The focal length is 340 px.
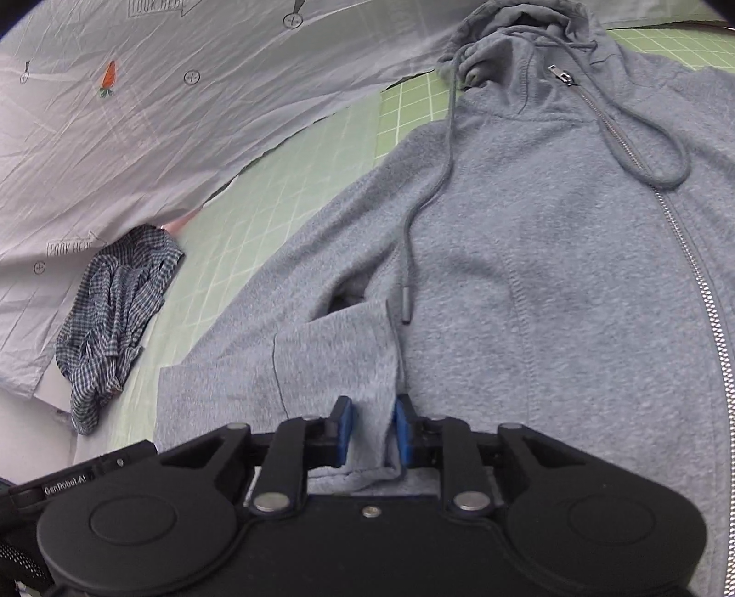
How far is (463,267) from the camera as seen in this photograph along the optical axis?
6.86 inches

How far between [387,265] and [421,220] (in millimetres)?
36

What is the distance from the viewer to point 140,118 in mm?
418

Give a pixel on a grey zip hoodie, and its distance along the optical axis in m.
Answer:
(551, 239), 0.158 m

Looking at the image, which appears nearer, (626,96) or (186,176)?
(626,96)

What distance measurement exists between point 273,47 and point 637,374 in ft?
1.810

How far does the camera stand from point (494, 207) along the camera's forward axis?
187mm

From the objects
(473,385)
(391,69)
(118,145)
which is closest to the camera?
(473,385)

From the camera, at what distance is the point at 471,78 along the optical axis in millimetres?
246

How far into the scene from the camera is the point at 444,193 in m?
0.216

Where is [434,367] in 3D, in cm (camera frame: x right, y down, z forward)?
(2.9, 2.3, 16.4)

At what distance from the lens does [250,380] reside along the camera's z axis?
191mm

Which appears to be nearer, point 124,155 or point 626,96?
point 626,96

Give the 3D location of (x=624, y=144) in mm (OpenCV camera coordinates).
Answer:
(166, -116, 160)

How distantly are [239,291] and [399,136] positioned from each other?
0.719 feet

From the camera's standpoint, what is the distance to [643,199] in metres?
0.142

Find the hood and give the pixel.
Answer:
[514,27]

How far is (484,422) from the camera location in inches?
5.40

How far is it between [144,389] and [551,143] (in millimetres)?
491
